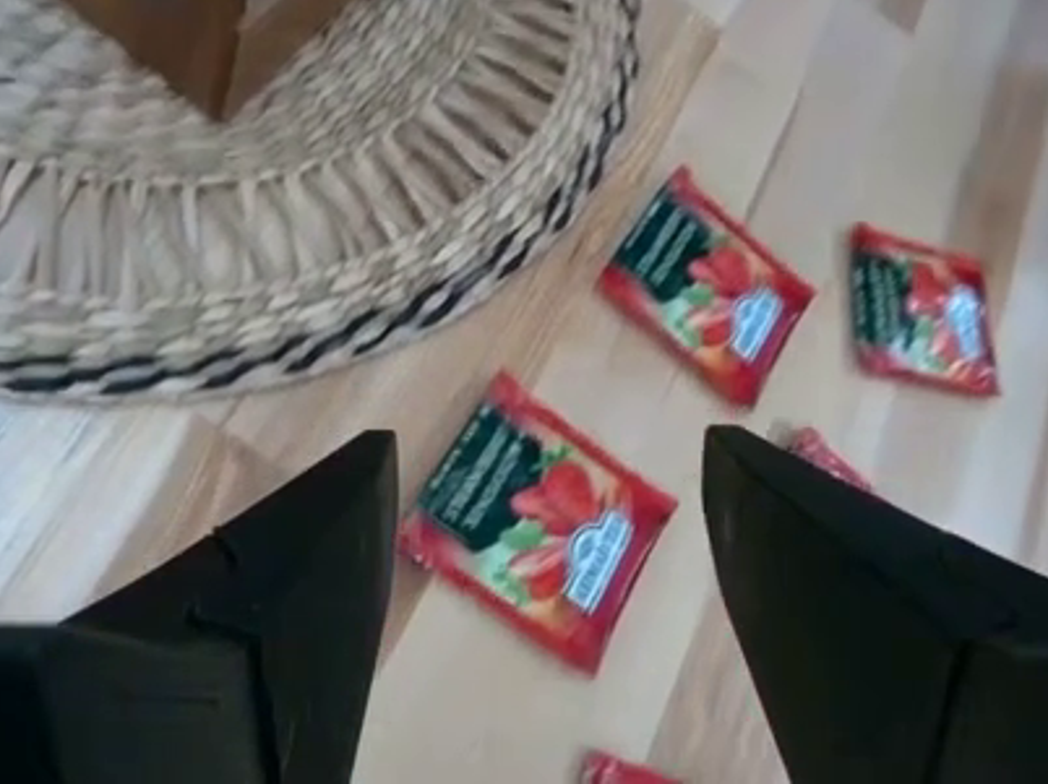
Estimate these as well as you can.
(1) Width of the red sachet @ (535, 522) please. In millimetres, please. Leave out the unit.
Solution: 73
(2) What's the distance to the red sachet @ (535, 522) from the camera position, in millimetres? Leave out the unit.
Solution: 262
